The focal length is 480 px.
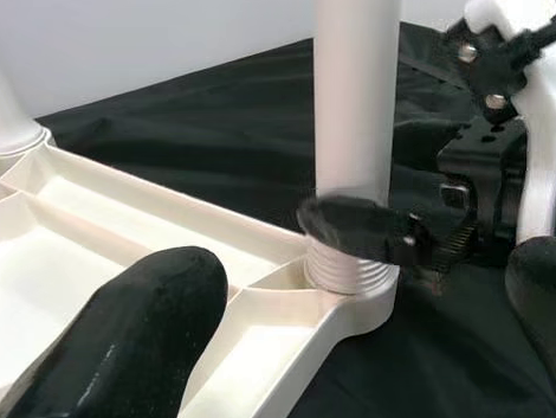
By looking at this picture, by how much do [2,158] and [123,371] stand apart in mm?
380

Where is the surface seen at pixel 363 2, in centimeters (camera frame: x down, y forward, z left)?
(-7.1, 16.7, -3.0)

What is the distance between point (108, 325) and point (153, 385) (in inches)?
0.44

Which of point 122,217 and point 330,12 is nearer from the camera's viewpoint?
point 330,12

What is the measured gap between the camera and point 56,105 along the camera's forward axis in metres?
0.532

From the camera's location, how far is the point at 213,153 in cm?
40.9

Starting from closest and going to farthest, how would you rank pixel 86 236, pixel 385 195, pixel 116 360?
pixel 116 360 < pixel 385 195 < pixel 86 236

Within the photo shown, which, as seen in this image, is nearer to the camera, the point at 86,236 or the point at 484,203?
the point at 484,203

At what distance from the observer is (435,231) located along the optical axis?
18.8cm

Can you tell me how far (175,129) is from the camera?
45.0 cm

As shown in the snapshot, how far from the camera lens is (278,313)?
255mm

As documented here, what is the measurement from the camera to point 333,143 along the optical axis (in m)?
0.203

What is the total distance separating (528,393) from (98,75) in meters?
0.503

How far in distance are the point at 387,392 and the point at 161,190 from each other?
190 millimetres

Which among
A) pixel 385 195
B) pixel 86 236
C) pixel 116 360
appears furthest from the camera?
pixel 86 236

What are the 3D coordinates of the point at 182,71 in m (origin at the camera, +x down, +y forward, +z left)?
(-0.161, 0.587, 0.111)

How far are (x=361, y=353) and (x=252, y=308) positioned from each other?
0.062 meters

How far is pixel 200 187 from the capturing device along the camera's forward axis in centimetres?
37.3

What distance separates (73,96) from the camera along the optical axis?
53.7cm

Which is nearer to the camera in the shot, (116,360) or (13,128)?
(116,360)

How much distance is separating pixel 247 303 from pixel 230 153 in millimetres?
181

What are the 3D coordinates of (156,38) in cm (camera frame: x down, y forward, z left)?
(-18.8, 55.3, 13.2)

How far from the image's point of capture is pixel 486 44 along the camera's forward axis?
14.9 cm
